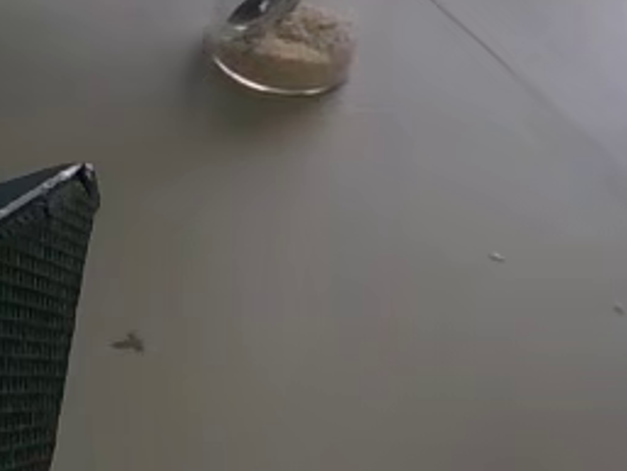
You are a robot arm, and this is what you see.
Query: Work out which of the point at x=313, y=142 and the point at x=42, y=316 is closer to the camera.
Result: point at x=42, y=316
Query: Does the point at x=601, y=3 fall at a range of less than 200 mm from the camera? True or false?
Result: false
Query: depth from camera for the point at x=208, y=47
Give it in mm. No need to be exact. Digits only.
Result: 385
Query: How far from the camera would you say the point at x=584, y=274 is, in mm? No need to be exact. Digits only.
Result: 337
Query: The point at x=611, y=30 or the point at x=3, y=452: which one is farther away from the camera?
Result: point at x=611, y=30
